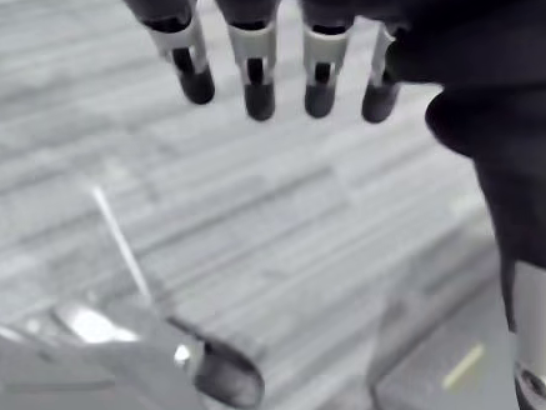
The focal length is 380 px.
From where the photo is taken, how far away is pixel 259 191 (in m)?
0.641

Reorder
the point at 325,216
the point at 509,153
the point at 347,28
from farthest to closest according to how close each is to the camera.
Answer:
the point at 325,216 > the point at 347,28 > the point at 509,153

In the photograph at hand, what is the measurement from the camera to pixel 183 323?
1.841 feet

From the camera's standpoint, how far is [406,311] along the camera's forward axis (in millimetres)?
691

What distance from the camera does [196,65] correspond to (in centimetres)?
15.1

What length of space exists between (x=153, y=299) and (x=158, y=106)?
29.9 centimetres

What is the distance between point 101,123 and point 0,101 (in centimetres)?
12.8

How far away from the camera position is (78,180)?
1.808ft

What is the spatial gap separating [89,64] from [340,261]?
51.5 cm

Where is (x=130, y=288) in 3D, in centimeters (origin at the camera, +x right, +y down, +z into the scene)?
(-20.2, 11.8, 54.6)

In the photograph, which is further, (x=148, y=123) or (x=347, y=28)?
(x=148, y=123)

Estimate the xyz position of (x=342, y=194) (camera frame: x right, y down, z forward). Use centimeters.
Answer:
(13.2, -2.1, 69.4)

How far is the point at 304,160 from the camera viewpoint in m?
0.681

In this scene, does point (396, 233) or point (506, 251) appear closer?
point (506, 251)

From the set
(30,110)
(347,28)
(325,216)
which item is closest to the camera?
(347,28)

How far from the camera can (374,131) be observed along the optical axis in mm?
747

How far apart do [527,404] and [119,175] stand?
56.1 cm

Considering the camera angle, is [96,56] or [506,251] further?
[96,56]

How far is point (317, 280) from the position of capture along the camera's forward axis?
2.115 ft

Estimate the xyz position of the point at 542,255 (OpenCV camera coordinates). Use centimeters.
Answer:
(5.0, 0.9, 6.9)

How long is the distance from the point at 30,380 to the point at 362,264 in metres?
0.546

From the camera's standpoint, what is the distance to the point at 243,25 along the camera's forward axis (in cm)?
13.4

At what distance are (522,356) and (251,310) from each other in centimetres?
52.7
